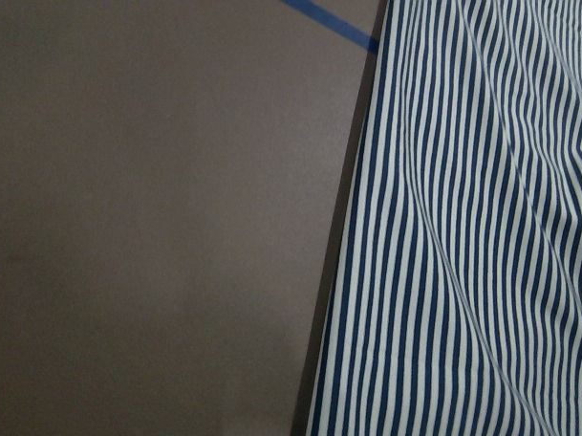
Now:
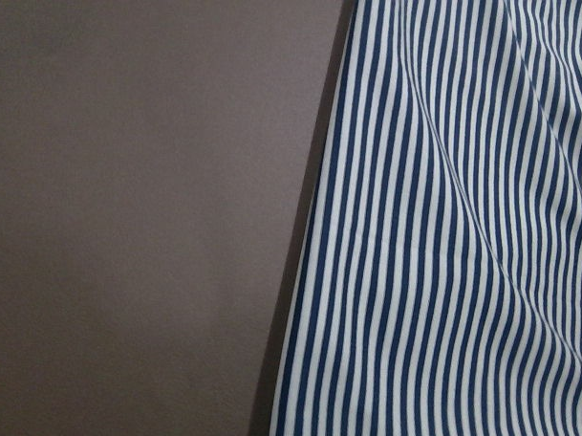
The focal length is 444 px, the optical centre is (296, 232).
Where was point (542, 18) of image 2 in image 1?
[533, 123]
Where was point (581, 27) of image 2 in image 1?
[569, 129]
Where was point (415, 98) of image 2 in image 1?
[419, 212]
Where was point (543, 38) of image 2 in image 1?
[534, 144]
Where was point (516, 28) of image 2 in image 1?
[510, 137]
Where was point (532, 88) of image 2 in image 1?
[526, 193]
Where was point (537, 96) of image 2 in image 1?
[530, 200]
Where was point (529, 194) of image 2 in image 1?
[525, 296]
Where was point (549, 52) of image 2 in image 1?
[540, 156]
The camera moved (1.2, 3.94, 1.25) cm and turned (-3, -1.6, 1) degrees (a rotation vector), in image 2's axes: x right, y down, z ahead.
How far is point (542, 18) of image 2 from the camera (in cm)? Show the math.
Same point in image 1: (533, 123)
Lens distortion: small
Without the rotation = (533, 123) rotated by (3, 1.6, -1) degrees = (551, 92)
Parallax in y = 92 − 18 = 74 px
Pixels from centre = 92 − 232 = -140 px
Depth = (focal length × move down − pixels from centre × move ahead) / parallax = (444 × 3.94 − (-140) × 1.25) / 74 = (1749.36 − (-175)) / 74 = 1924.36 / 74 = 26.0 cm
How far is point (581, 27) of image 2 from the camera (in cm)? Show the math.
Same point in image 1: (569, 129)
Lens distortion: small
Without the rotation = (569, 129) rotated by (3, 1.6, -1) degrees = (588, 97)
Parallax in y = 97 − 27 = 70 px
Pixels from centre = 97 − 232 = -135 px
Depth = (focal length × move down − pixels from centre × move ahead) / parallax = (444 × 3.94 − (-135) × 1.25) / 70 = (1749.36 − (-168.75)) / 70 = 1918.11 / 70 = 27.4 cm
